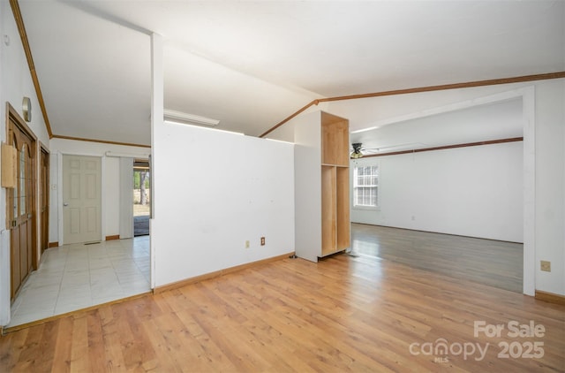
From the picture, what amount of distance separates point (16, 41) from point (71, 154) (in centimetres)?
352

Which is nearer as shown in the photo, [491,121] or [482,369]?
[482,369]

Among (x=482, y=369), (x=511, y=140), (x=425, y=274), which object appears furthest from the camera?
(x=511, y=140)

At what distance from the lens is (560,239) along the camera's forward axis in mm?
2520

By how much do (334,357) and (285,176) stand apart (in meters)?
2.84

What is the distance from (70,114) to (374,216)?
26.9ft

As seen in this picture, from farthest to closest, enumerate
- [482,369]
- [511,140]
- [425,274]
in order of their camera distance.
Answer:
[511,140] → [425,274] → [482,369]

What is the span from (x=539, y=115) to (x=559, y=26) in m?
1.11

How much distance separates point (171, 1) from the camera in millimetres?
2061

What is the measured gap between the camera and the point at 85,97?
3.79 metres

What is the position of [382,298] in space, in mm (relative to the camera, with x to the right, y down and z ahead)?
(1103, 1229, 2568)

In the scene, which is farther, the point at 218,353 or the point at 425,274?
the point at 425,274

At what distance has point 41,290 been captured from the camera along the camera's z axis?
271 centimetres

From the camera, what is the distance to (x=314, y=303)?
246 centimetres

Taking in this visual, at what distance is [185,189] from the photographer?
295 centimetres

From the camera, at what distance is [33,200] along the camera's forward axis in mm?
3424

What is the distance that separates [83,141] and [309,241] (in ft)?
17.9

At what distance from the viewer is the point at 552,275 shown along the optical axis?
2.54 meters

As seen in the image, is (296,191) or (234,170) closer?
(234,170)

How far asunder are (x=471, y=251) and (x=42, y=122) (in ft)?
27.0

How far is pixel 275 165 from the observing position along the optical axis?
13.0ft

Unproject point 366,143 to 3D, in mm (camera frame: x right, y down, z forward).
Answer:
(2268, -1152, 6277)

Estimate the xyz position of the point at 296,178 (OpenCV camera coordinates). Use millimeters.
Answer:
(247, -136, 4219)
